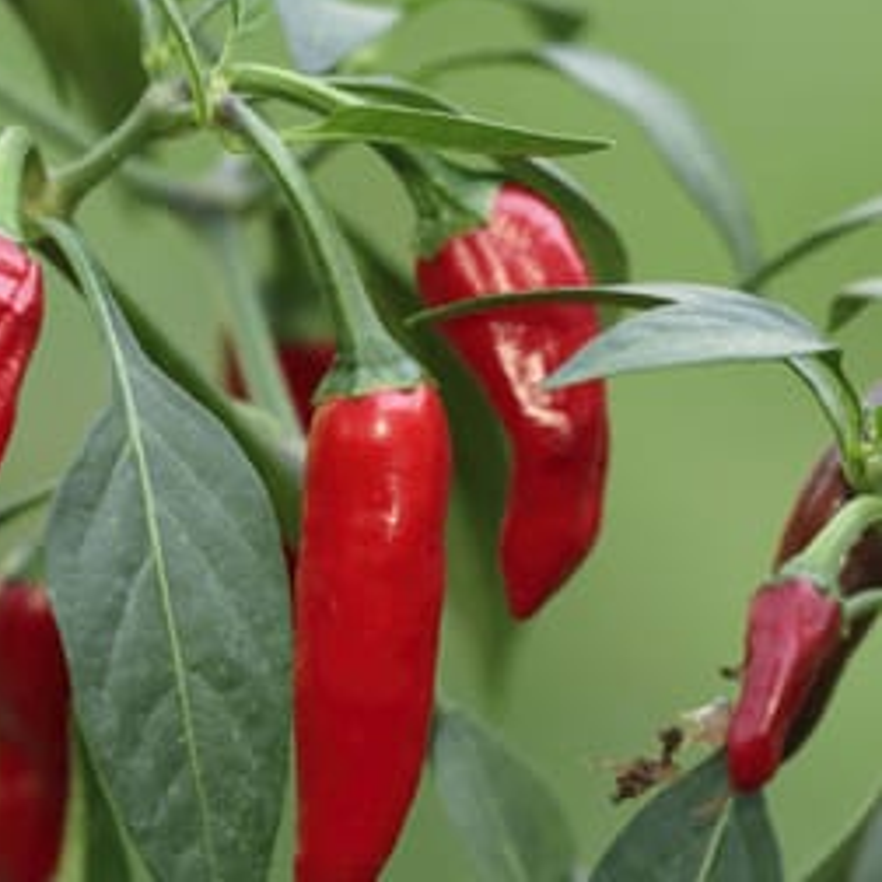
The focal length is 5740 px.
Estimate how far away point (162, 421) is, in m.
0.52
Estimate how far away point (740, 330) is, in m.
0.51
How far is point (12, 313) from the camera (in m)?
0.53
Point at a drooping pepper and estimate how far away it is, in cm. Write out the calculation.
Pixel: (519, 390)
Edges: (498, 187), (551, 596)
Apparent span = √((551 − 498)² + (596 − 187)²) = 412 px
Actual span ≈ 4.0 cm
Depth = focal length × actual span / apparent span = 5740 × 4.0 / 412 = 55.7 cm
